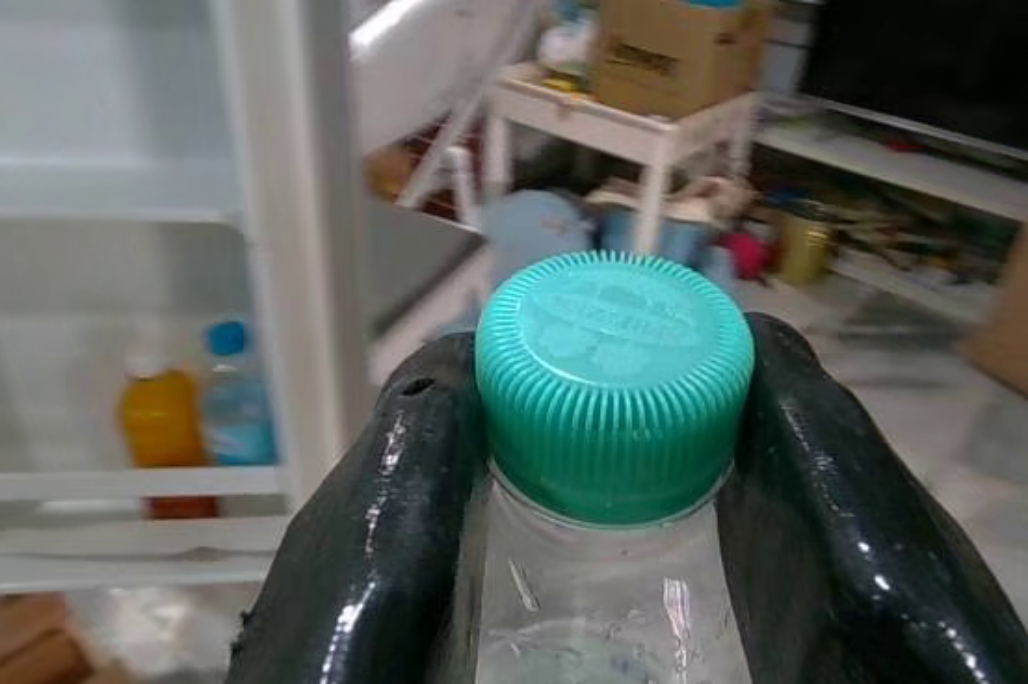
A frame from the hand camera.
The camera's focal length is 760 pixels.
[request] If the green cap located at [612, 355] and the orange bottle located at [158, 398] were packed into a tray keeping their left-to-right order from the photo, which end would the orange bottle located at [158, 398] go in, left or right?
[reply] left
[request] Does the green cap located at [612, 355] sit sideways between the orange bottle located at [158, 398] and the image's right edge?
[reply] yes
